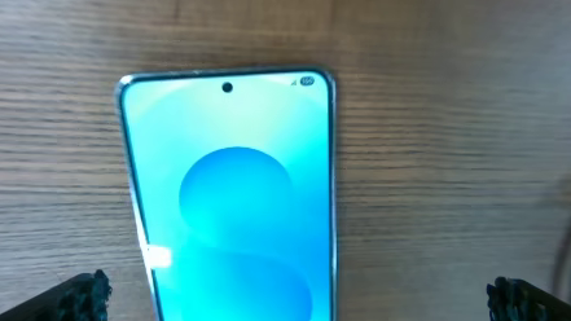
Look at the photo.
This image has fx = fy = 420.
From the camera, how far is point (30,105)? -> Maybe 139 millimeters.
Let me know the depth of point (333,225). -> It's roughly 165 millimeters from the lens.
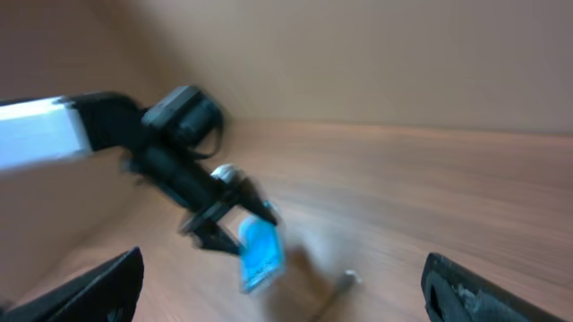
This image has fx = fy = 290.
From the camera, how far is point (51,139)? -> Maybe 270 millimeters.
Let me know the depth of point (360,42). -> It's roughly 503 millimeters from the lens.
